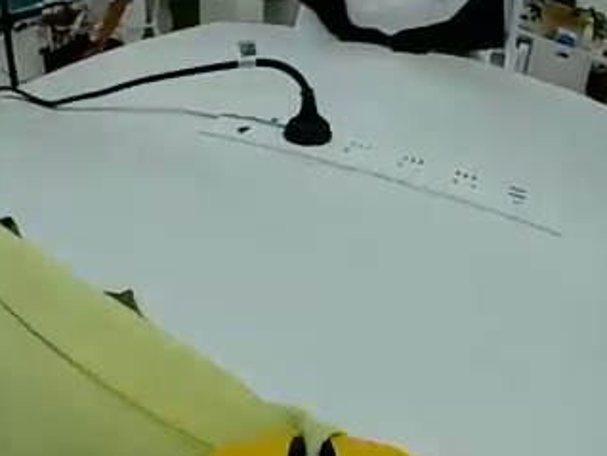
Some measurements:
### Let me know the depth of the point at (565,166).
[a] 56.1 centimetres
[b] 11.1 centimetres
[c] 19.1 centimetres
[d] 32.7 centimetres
d

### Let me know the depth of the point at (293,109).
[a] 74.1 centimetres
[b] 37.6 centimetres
b

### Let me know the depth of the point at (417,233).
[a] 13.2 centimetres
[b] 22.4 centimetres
b

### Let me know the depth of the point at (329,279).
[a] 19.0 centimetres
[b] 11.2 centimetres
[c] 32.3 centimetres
a

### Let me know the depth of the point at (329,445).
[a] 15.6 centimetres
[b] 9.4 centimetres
b

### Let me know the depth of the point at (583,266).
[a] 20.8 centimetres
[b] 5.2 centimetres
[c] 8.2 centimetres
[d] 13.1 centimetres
a

